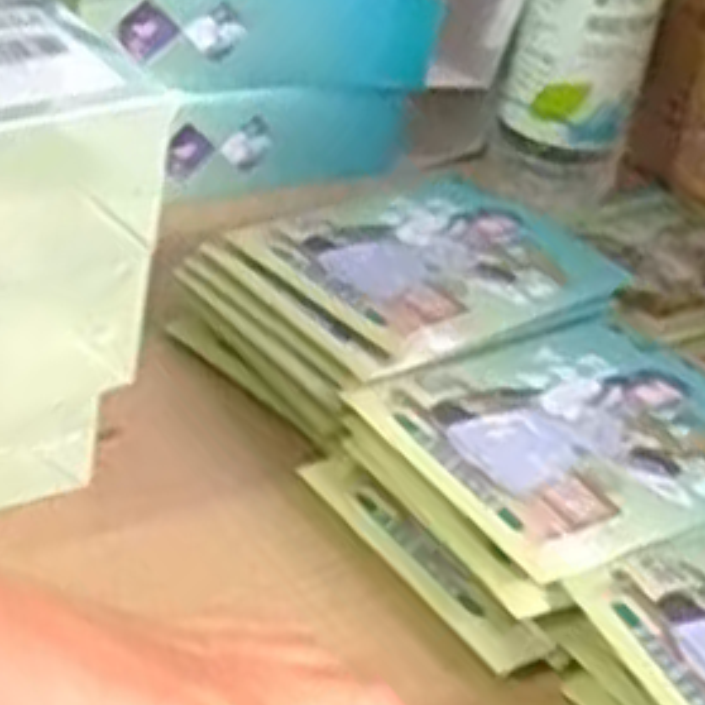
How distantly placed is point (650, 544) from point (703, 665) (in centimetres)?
5.4

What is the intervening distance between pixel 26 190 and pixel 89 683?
0.152 m

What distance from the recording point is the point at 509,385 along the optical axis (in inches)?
23.58

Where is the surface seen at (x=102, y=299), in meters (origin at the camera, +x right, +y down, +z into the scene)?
(-0.078, -0.017, 0.490)

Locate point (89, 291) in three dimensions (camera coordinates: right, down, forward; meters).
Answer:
(-0.081, -0.019, 0.484)

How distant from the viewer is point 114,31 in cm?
67.5

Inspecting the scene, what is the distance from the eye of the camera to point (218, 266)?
0.630 m

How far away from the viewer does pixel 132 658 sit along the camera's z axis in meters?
0.363

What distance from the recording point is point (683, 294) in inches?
28.76

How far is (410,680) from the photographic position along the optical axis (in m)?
0.514

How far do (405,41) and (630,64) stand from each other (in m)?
0.108

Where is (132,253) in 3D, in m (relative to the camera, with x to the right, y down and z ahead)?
(-0.068, -0.031, 0.484)

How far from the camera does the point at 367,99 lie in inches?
28.89

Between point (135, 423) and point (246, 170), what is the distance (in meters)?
0.182

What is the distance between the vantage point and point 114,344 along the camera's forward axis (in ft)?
1.664

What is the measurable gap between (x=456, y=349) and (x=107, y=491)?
5.64 inches

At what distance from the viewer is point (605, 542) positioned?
0.538 metres

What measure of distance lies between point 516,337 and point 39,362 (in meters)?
0.209

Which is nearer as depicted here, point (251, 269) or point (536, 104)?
point (251, 269)
